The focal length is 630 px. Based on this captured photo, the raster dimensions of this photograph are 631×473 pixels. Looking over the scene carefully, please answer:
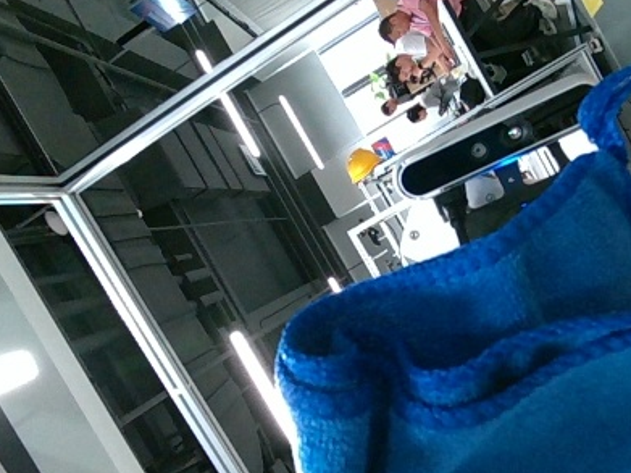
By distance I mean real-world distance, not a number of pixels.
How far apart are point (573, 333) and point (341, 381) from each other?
0.051m

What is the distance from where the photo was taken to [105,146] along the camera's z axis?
1268 millimetres

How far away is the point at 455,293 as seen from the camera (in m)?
0.138

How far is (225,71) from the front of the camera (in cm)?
120.6

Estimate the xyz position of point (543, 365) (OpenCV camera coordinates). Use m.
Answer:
(0.049, 0.028, 0.129)

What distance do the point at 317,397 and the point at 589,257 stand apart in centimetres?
7.2

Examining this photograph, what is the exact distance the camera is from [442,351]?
0.455 ft

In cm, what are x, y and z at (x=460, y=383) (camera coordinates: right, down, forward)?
(3.1, 3.1, 12.8)

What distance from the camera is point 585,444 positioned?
0.431 ft

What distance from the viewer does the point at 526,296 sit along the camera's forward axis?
138mm

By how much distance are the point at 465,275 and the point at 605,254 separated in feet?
0.117

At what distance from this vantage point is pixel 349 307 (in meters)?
0.137

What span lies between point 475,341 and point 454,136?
8.82 inches

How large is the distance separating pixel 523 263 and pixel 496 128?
212 mm

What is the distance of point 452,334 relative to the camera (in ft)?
0.456

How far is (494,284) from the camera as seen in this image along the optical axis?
137mm

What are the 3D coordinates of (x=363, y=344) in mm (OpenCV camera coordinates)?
(11, 24, 137)
